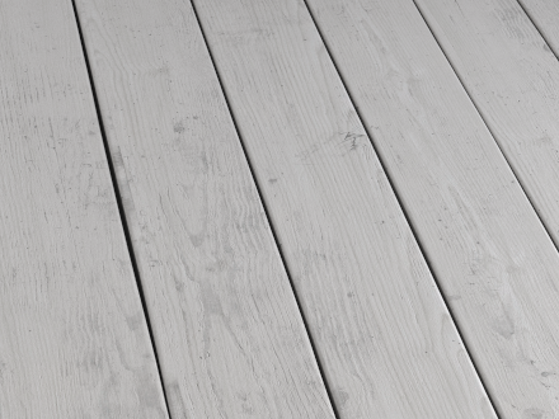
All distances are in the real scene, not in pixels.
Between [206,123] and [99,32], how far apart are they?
238 millimetres

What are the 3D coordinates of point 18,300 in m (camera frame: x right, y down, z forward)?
(-0.29, 0.10, 1.26)

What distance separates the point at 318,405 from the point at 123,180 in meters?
0.39

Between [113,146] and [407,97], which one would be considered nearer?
[113,146]

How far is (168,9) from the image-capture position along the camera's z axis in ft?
5.43

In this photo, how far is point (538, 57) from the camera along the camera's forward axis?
1.68m

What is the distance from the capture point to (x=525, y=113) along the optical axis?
5.21 feet

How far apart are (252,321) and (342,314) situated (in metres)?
0.11

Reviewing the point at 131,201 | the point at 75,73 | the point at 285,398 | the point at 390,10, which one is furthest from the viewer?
the point at 390,10

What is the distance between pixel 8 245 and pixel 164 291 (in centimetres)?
19

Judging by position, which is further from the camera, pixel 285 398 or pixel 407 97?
pixel 407 97

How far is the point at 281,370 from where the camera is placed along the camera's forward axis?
1.24 m

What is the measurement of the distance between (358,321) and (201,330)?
7.1 inches

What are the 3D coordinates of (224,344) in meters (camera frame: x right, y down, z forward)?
(-0.06, 0.15, 1.26)

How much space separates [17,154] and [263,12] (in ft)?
1.51

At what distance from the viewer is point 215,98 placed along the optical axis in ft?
5.03

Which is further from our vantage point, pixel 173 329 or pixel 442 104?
pixel 442 104

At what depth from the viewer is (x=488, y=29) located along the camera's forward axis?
1.71 metres

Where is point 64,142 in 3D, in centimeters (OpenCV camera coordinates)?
(-28, -9, 144)

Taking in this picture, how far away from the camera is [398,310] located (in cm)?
132

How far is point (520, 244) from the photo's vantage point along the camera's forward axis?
55.6 inches

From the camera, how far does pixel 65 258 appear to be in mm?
1314

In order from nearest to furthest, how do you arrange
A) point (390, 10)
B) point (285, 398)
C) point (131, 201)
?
point (285, 398) → point (131, 201) → point (390, 10)
